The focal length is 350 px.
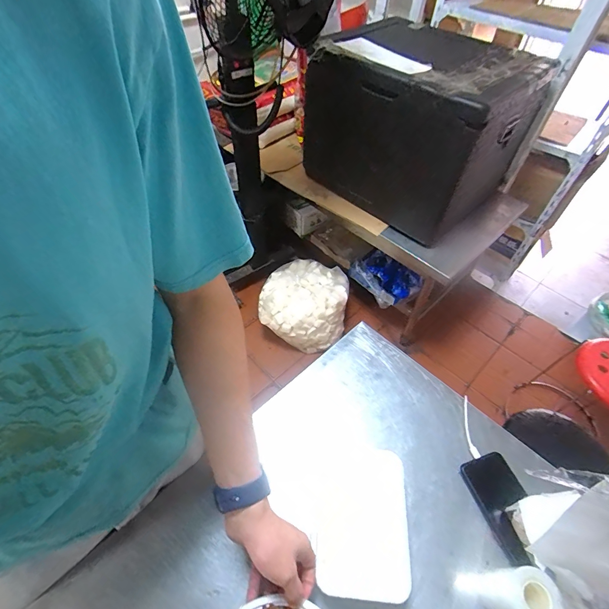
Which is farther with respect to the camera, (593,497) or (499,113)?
(499,113)

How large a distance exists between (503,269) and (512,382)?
2.337ft

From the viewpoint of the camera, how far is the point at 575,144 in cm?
179.2

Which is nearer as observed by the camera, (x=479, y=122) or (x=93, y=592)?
(x=93, y=592)

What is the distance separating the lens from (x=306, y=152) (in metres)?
1.45

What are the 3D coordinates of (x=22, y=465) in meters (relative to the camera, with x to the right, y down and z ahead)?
(-0.211, 0.120, 0.258)

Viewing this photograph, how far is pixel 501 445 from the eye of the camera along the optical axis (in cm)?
55.6

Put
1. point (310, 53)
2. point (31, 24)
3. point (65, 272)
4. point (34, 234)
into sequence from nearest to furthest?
point (31, 24), point (34, 234), point (65, 272), point (310, 53)

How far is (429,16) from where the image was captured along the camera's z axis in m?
1.61

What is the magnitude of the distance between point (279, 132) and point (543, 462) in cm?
180.0

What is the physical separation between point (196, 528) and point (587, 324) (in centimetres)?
211.8

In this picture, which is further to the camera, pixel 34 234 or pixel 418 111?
pixel 418 111

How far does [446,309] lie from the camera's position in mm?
1816

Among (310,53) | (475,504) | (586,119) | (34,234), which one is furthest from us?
(586,119)

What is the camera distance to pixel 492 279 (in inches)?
81.76

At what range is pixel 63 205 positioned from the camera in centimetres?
18.4

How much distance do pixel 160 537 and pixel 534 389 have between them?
1.64 meters

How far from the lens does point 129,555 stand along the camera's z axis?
464mm

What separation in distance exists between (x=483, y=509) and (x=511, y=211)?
128.6 centimetres

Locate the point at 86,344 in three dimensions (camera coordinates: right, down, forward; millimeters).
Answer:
(-143, 26, 227)

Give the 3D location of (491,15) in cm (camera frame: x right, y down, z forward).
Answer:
(71.3, -110.4, 132.1)

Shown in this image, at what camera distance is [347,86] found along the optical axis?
3.840 ft

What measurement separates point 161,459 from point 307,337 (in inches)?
42.33
